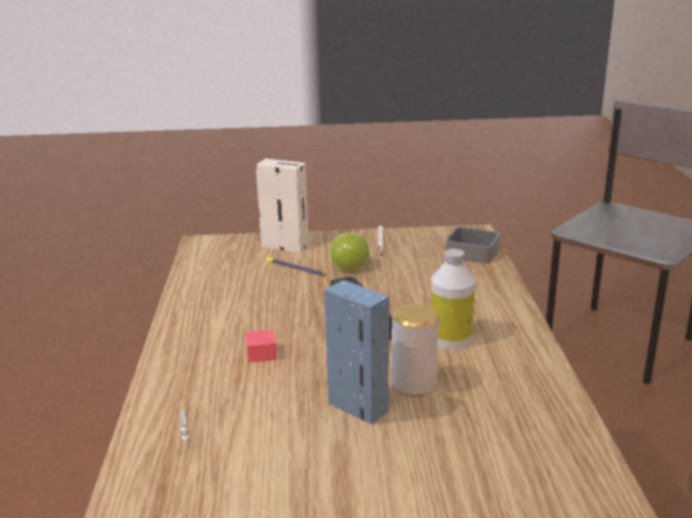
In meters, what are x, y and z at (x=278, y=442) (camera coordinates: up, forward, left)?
(-0.248, 1.083, 0.091)

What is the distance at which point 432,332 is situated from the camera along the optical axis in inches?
44.82

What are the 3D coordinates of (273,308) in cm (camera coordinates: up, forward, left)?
(-8.8, 143.6, 12.9)

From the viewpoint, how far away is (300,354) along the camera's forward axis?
4.229 ft

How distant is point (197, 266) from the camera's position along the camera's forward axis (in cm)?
160.3

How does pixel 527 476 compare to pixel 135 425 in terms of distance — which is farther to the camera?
pixel 135 425

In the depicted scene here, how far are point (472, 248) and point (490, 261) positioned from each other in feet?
0.150

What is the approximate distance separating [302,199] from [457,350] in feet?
1.655

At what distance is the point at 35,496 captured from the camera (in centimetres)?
229.4

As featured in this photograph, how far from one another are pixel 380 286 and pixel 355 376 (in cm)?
42.3

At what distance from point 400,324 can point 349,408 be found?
13.8 centimetres

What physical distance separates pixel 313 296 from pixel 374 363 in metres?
0.414

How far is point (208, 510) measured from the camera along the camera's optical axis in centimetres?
96.4

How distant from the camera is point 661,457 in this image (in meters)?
2.401

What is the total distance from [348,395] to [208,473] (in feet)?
0.724

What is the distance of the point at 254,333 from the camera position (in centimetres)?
129.0

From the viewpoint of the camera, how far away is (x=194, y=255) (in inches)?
65.18

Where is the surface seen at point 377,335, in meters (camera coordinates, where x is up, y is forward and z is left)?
(-0.101, 1.066, -0.041)

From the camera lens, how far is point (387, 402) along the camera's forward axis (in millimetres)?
1130
